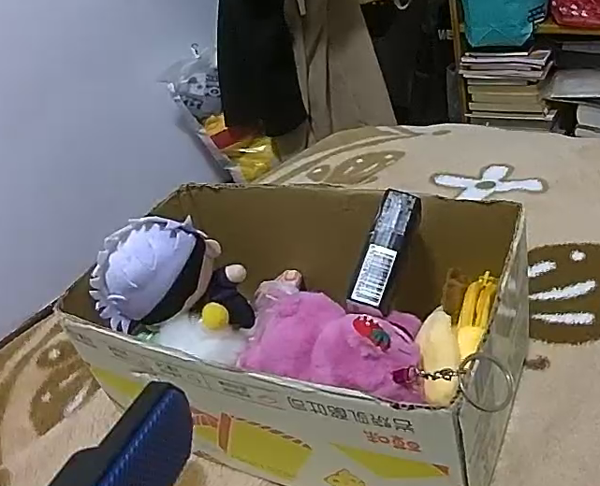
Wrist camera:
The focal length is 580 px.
> closest to cam between point <453, 426> and point <170, 49>?
Point <453, 426> is closest.
> Locate the open cardboard box with one point.
<343, 448>
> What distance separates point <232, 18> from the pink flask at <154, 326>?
I don't see the pink flask anywhere in the frame.
> Point to a pink plush.
<334, 350>
> Give a pixel on a dark carton, and its distance along the optical axis in cm.
<386, 251>, 29.1 cm
